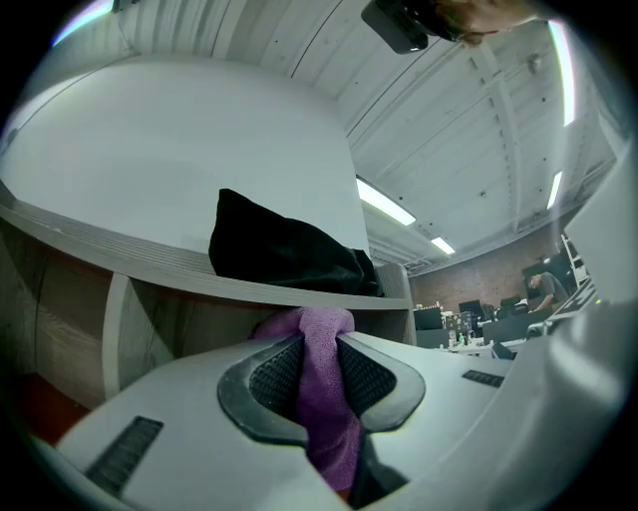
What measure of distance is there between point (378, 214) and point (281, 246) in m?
2.587

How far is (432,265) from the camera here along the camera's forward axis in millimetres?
4172

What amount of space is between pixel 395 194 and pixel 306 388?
2.468m

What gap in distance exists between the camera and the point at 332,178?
1.349ft

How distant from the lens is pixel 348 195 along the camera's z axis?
42.0 cm

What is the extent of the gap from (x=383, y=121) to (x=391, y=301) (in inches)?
70.42

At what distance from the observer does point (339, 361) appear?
0.090 meters

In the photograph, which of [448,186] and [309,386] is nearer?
[309,386]

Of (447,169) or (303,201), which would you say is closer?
(303,201)

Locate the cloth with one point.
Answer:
[320,400]

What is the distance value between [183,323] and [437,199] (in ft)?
9.813

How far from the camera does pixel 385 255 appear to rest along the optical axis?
3.755 m

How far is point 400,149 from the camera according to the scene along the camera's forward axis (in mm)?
1380

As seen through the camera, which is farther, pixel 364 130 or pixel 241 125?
pixel 364 130

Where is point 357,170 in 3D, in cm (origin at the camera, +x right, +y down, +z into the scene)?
(49.8, -106.7, 170.2)

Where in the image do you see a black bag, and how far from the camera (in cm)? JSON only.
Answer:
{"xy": [285, 250], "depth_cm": 16.1}

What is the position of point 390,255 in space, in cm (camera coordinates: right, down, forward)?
(190.2, -0.6, 370.4)

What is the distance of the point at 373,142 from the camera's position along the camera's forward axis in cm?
135.2

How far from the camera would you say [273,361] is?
0.062 meters

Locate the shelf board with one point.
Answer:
(150, 255)
